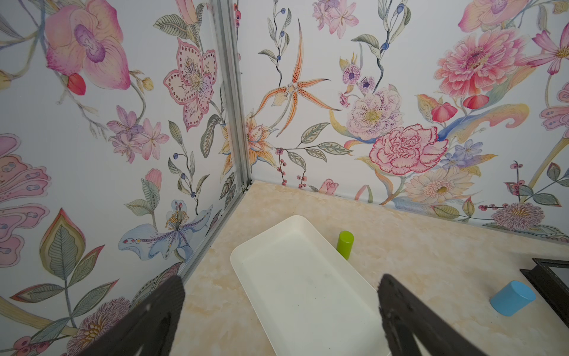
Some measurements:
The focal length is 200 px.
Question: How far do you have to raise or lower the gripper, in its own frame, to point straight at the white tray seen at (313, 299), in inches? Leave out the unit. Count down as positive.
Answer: 10.7

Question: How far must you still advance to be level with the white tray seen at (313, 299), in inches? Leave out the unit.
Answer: 6.6

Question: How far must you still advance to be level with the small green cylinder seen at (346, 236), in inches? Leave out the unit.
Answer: 9.7

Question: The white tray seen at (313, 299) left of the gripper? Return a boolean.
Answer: false

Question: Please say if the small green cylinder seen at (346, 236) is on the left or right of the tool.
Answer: right

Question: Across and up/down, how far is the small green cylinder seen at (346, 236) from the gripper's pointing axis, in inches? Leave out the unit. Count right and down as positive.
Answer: 5.2, 8.0

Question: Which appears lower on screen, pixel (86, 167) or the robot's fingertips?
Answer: the robot's fingertips

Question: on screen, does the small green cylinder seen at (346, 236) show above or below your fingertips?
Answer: above

